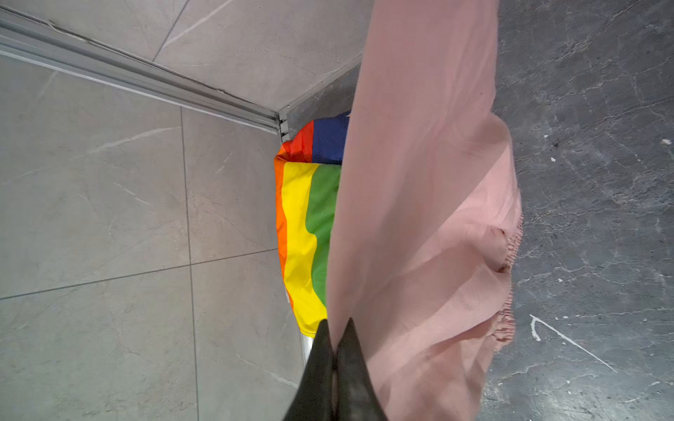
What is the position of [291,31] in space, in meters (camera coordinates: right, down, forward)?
(-0.070, -0.249, 0.368)

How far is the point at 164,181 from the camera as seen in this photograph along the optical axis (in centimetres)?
39.3

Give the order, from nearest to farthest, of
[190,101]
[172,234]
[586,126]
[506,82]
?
[586,126], [506,82], [172,234], [190,101]

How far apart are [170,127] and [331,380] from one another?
48.0 centimetres

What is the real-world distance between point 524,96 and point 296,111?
377 mm

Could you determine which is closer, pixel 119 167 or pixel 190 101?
pixel 119 167

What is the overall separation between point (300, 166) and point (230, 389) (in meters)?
0.390

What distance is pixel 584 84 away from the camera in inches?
9.12

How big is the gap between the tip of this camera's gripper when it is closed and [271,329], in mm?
464

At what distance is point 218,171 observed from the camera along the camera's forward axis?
0.465 metres

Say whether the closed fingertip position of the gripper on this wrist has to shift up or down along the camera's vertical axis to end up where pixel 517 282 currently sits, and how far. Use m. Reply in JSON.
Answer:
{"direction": "down", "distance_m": 0.033}

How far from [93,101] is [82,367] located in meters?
0.330

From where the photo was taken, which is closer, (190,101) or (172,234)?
(172,234)

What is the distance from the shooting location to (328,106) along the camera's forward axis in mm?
434

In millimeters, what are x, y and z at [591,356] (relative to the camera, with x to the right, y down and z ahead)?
(247, 140, 228)

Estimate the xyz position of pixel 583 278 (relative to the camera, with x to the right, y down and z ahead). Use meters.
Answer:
(0.243, 0.071, 0.232)

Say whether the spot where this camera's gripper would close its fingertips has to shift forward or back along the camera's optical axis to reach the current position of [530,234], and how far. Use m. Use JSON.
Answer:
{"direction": "forward", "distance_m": 0.162}

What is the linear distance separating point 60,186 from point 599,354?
626 mm

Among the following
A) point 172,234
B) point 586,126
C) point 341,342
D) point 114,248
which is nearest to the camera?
point 341,342

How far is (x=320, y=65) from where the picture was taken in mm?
442

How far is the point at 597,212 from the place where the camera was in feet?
0.742

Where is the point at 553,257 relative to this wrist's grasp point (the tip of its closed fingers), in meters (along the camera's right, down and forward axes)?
(0.227, 0.003, 0.151)

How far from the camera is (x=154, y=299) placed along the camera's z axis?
0.356m

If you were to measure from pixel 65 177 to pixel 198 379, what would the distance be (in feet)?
1.092

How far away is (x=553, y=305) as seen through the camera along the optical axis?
0.244m

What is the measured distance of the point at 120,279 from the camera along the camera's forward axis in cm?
33.1

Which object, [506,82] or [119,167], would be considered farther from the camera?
[119,167]
